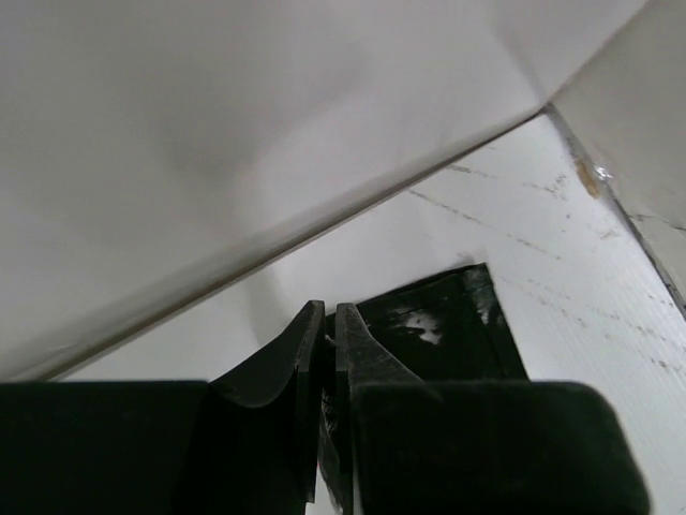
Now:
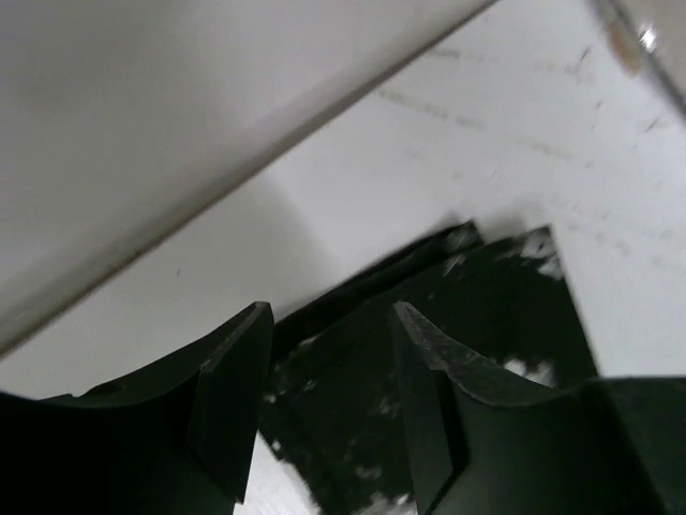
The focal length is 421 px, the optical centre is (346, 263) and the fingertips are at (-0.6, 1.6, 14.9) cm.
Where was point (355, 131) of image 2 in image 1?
[390, 215]
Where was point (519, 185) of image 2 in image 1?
[507, 266]
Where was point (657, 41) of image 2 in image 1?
[610, 178]
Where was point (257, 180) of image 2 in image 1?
[317, 241]
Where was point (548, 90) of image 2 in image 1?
[532, 201]
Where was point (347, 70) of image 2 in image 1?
[389, 174]
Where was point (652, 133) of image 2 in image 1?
[606, 240]
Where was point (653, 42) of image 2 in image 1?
[607, 179]
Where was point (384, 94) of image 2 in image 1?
[413, 192]
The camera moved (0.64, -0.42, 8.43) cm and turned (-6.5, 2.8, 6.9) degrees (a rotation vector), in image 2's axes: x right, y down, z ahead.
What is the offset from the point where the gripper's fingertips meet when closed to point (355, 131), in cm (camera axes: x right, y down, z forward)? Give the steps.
Match in image 1: (390, 215)
Lens distortion: small
With the camera's turn undone = (390, 215) rotated by (6.5, -2.8, -6.9) degrees = (361, 162)
Shift in y = 162 - 131 = 31 px
Pixels from centre = 162 - 263 = -101 px
Depth = (focal length × move down - pixels from centre × move ahead) / shift = (421 × (-0.42) - (-101) × 8.43) / 31 = (-176.82 - (-851.43)) / 31 = 674.61 / 31 = 21.8 cm
Right of the camera = (x - centre x) × depth / focal length = (355 - 346) × 21.8 / 421 = 0.5 cm
Down from the camera = (y - centre y) × depth / focal length = (131 - 263) × 21.8 / 421 = -6.8 cm
From the fingertips = (right, down, depth) - fingertips = (0.5, -6.8, 21.8) - (-0.6, 1.6, 14.9) = (1.1, -8.4, 6.9) cm
Between the fingers? no
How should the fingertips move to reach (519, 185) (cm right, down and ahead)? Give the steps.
Match in image 1: (507, 266)
Lens distortion: small
With the camera's turn undone = (507, 266) rotated by (6.5, -2.8, -6.9) degrees = (481, 201)
Shift in x = 481 - 519 = -38 px
Pixels from centre = 481 - 346 = 135 px
Depth = (focal length × move right - pixels from centre × move ahead) / shift = (421 × 0.64 - 135 × 8.43) / (-38) = (269.44 - 1138.05) / (-38) = -868.61 / (-38) = 22.9 cm
Right of the camera = (x - centre x) × depth / focal length = (519 - 346) × 22.9 / 421 = 9.4 cm
Down from the camera = (y - centre y) × depth / focal length = (185 - 263) × 22.9 / 421 = -4.2 cm
From the fingertips = (right, down, depth) - fingertips = (9.4, -4.2, 22.9) - (-0.6, 1.6, 14.9) = (10.0, -5.8, 8.0) cm
Between the fingers? no
